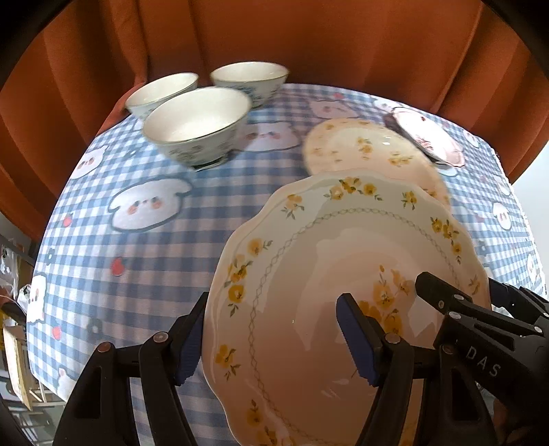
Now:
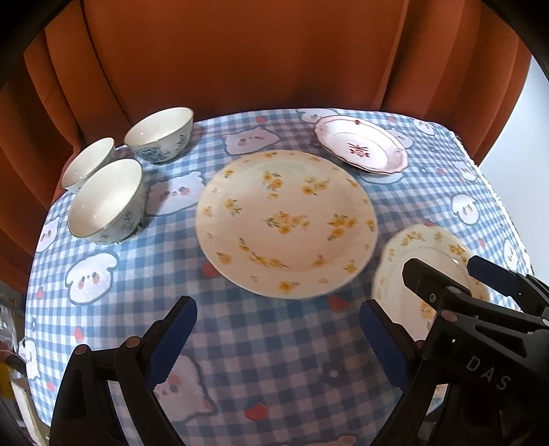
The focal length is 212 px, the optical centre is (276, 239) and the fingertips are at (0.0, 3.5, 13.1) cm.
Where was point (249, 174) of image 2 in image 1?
[346, 133]
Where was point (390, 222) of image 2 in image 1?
[452, 207]
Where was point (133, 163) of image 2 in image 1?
[236, 91]
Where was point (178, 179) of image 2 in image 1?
[266, 125]
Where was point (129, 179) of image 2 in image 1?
[233, 103]
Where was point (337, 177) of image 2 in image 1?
[418, 156]
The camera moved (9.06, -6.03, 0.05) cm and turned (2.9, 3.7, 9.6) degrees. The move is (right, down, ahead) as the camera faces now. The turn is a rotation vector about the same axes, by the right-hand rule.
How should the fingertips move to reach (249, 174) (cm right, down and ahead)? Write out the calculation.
In image 1: (346, 133)
Lens distortion: too large to triangulate
Estimated depth ≈ 26.5 cm
Right of the camera ≈ -3.5 cm
Down from the camera ≈ -8.5 cm
Offset = (right, down, depth) - fingertips = (-3.5, -8.5, 26.5) - (0.0, 3.5, 13.1) = (-3.5, -12.0, 13.4) cm
Would closing now pinch that exact spot? no
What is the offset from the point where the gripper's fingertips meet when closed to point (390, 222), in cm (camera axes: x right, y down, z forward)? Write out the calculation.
In image 1: (452, 207)
Lens distortion: too large to triangulate
Estimated depth ≈ 26.9 cm
Right of the camera ≈ 16.3 cm
Down from the camera ≈ -2.4 cm
Offset = (right, down, depth) - fingertips = (16.3, -2.4, 26.9) - (0.0, 3.5, 13.1) = (16.3, -5.9, 13.8) cm
Would closing now pinch that exact spot? no
